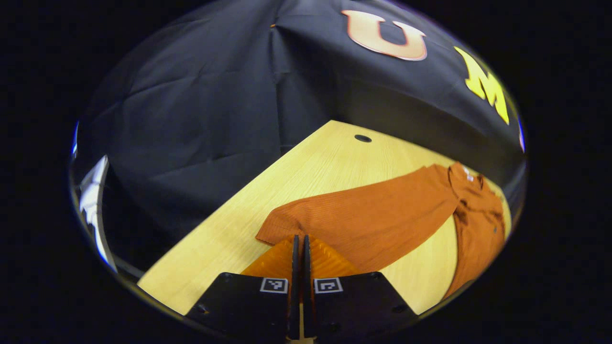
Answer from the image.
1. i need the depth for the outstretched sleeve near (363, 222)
17.1 centimetres
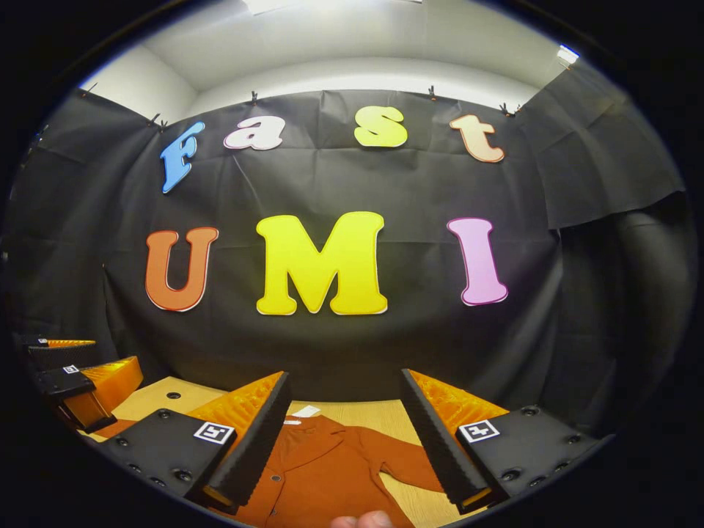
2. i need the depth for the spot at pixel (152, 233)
57.6 centimetres
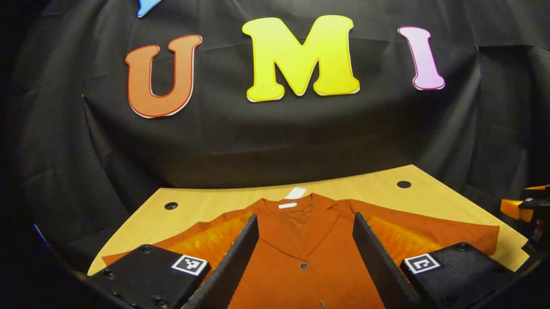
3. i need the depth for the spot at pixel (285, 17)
49.2 centimetres
